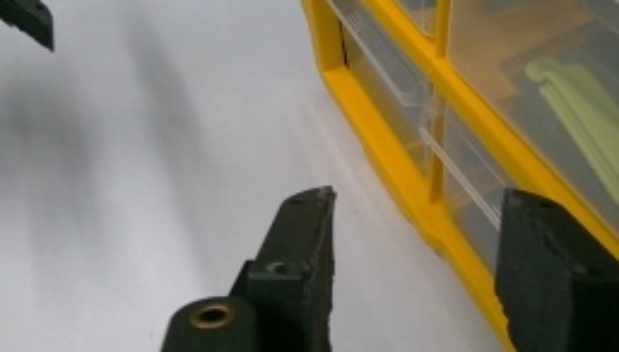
Looking through the camera, pixel (x=150, y=37) is about 435 mm away.
Of pixel (x=555, y=196) and pixel (x=362, y=153), the shallower in depth is pixel (x=555, y=196).
Looking through the camera, pixel (x=119, y=167) is about 354 mm away.
